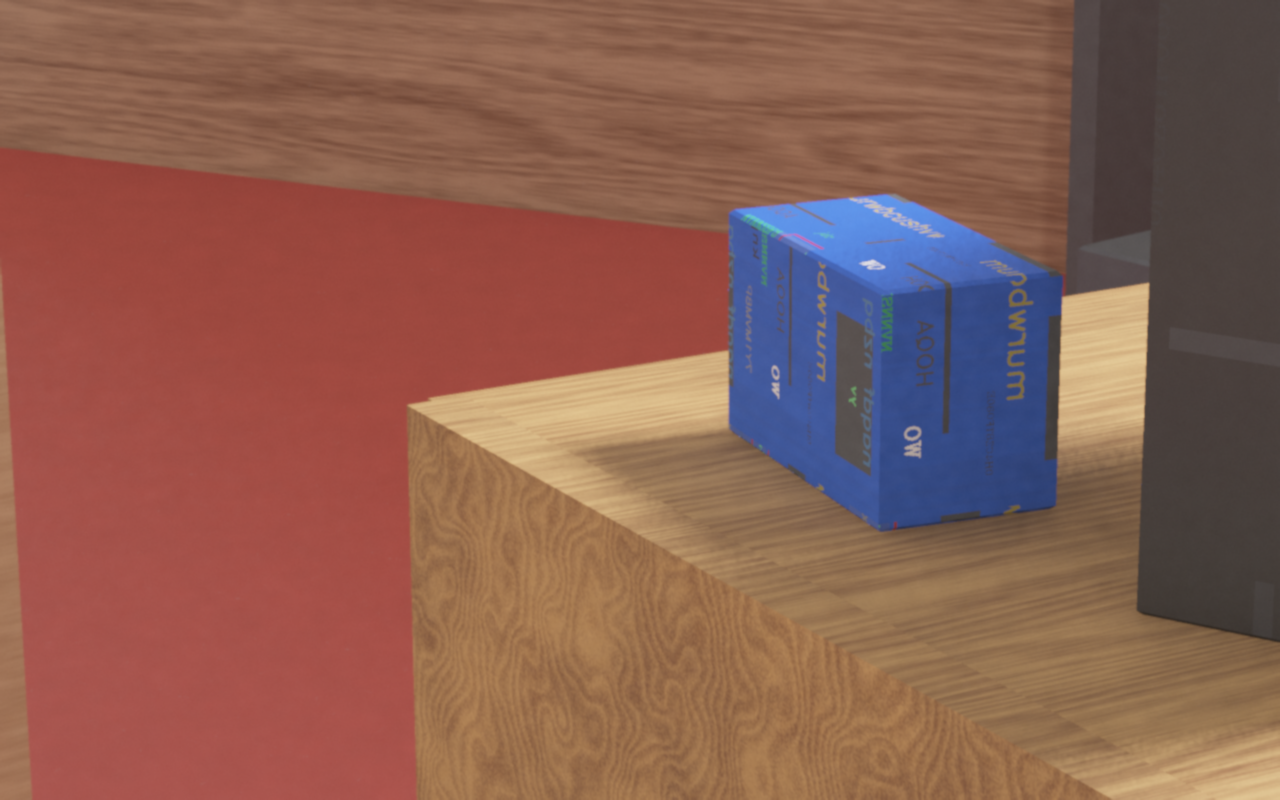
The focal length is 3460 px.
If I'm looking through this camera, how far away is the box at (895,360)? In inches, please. Approx. 24.6 inches
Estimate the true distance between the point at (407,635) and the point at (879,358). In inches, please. Approx. 111.0 inches
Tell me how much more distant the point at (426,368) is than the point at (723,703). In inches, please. Approx. 147.0 inches
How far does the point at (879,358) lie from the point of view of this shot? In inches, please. Approx. 24.6 inches
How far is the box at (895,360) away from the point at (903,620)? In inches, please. Approx. 2.3 inches
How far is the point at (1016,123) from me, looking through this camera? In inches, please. Approx. 187.8 inches
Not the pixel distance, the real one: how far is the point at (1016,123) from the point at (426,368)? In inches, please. Approx. 37.7 inches
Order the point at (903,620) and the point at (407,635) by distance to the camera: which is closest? The point at (903,620)
